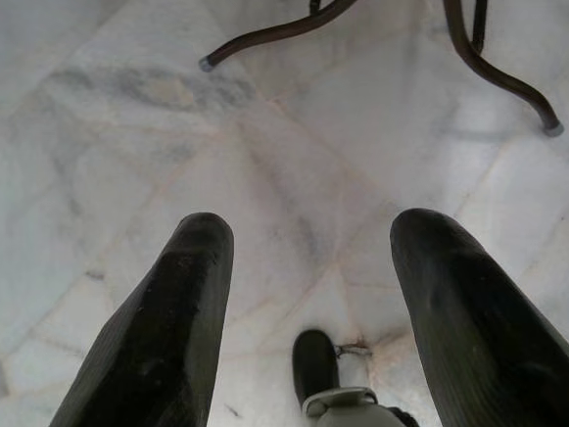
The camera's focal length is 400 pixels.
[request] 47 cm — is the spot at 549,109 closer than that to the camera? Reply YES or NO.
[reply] NO
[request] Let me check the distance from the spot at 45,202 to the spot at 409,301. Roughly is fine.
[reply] about 76 cm
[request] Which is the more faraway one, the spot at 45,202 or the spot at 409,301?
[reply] the spot at 45,202
